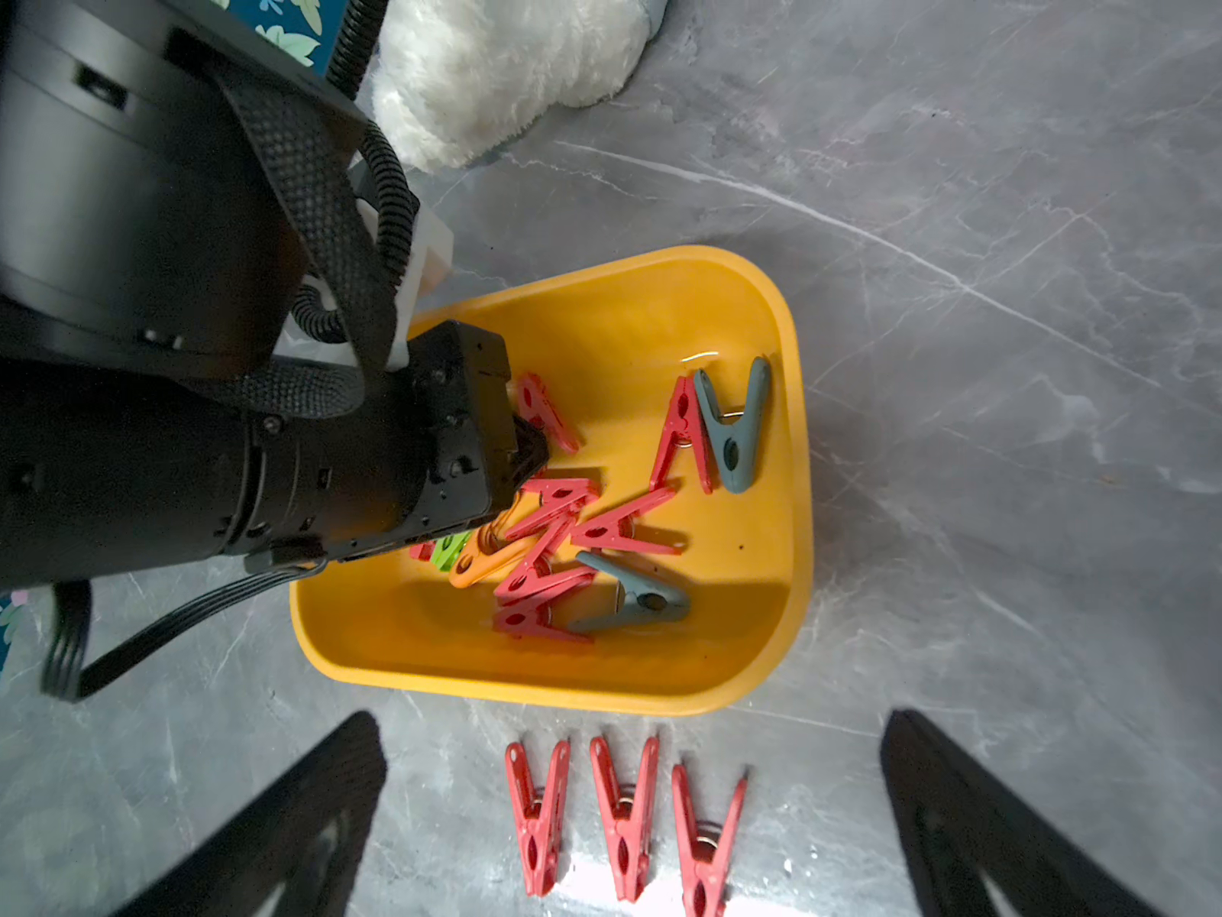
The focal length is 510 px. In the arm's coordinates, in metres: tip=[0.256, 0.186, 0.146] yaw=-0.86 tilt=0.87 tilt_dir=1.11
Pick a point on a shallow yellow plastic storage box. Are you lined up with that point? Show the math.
Shallow yellow plastic storage box: at (609, 329)
Where the gripper would land, going straight down: (718, 698)
Error right in the image ≈ -0.051 m
Error up in the image ≈ 0.147 m
Image right, in the arm's axes = (cos(yaw), sin(yaw)) = (cos(-0.86), sin(-0.86)) = (0.652, -0.758)
Image up, in the arm's axes = (-sin(yaw), cos(yaw)) = (0.758, 0.652)
Move = error right · image right + error up · image up = -0.051 · (0.652, -0.758) + 0.147 · (0.758, 0.652) = (0.078, 0.135) m
New position = tip + move = (0.256, 0.186) + (0.078, 0.135) = (0.334, 0.321) m
Distance to move = √(0.078² + 0.135²) = 0.156 m
Lined up (within 0.02 m)? 0.156 ≥ 0.02, so no
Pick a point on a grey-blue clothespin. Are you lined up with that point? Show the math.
Grey-blue clothespin: at (732, 437)
Where the gripper would land, going straight down: (718, 698)
Error right in the image ≈ -0.001 m
Error up in the image ≈ 0.096 m
Image right, in the arm's axes = (cos(yaw), sin(yaw)) = (cos(-0.86), sin(-0.86)) = (0.652, -0.758)
Image up, in the arm's axes = (-sin(yaw), cos(yaw)) = (0.758, 0.652)
Move = error right · image right + error up · image up = -0.001 · (0.652, -0.758) + 0.096 · (0.758, 0.652) = (0.072, 0.063) m
New position = tip + move = (0.256, 0.186) + (0.072, 0.063) = (0.328, 0.249) m
Distance to move = √(0.072² + 0.063²) = 0.096 m
Lined up (within 0.02 m)? 0.096 ≥ 0.02, so no
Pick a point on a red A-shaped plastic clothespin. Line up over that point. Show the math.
Red A-shaped plastic clothespin: at (538, 816)
Where the gripper would land, going straight down: (718, 698)
Error right in the image ≈ -0.097 m
Error up in the image ≈ -0.055 m
Image right, in the arm's axes = (cos(yaw), sin(yaw)) = (cos(-0.86), sin(-0.86)) = (0.652, -0.758)
Image up, in the arm's axes = (-sin(yaw), cos(yaw)) = (0.758, 0.652)
Move = error right · image right + error up · image up = -0.097 · (0.652, -0.758) + (-0.055) · (0.758, 0.652) = (-0.105, 0.038) m
New position = tip + move = (0.256, 0.186) + (-0.105, 0.038) = (0.151, 0.224) m
Distance to move = √((-0.105)² + 0.038²) = 0.112 m
Lined up to begin with (within 0.02 m)? 0.112 ≥ 0.02, so no
